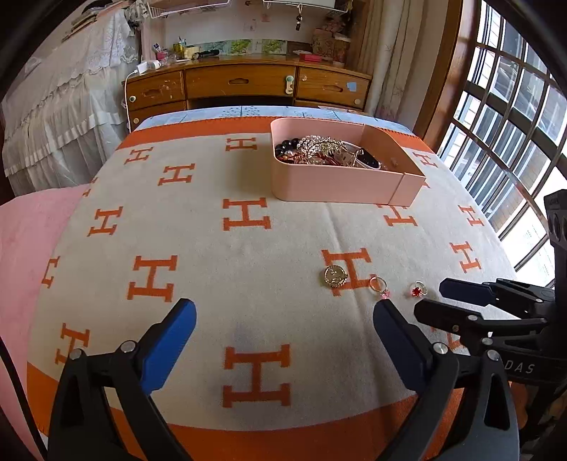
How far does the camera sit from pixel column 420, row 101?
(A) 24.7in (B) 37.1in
(A)
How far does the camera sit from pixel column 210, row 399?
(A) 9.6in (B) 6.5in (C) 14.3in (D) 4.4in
(D)
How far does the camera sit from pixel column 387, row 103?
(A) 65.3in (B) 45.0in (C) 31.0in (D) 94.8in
(C)
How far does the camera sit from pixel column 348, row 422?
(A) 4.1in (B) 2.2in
(A)
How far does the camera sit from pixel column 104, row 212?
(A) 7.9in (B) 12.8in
(A)
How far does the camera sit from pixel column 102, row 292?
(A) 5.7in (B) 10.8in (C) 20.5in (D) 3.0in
(A)
